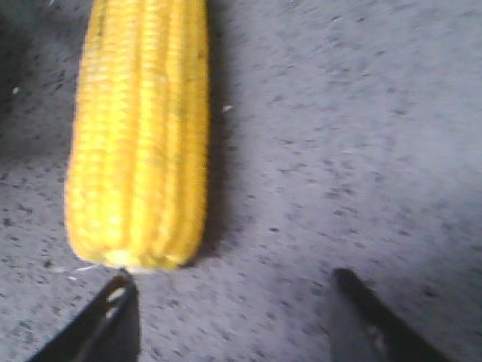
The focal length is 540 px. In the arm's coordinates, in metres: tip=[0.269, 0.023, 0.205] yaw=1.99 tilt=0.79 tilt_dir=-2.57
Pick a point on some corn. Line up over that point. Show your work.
Corn: pixel (136, 172)
Where the gripper would land: (272, 349)
Error right in the picture ≈ -0.038 m
Error up in the picture ≈ 0.054 m
Picture right, in the arm's axes = (cos(yaw), sin(yaw)) = (cos(1.99), sin(1.99)) = (-0.407, 0.913)
Picture up, in the arm's axes = (-sin(yaw), cos(yaw)) = (-0.913, -0.407)
Move = error right × picture right + error up × picture up = -0.038 × (-0.407, 0.913) + 0.054 × (-0.913, -0.407) = (-0.034, -0.057) m
Goal = tip + move = (0.269, 0.023) + (-0.034, -0.057) = (0.235, -0.034) m
Distance to move = √((-0.034)² + (-0.057)²) = 0.066 m
Lined up before the move (within 0.02 m)? 0.066 ≥ 0.02, so no
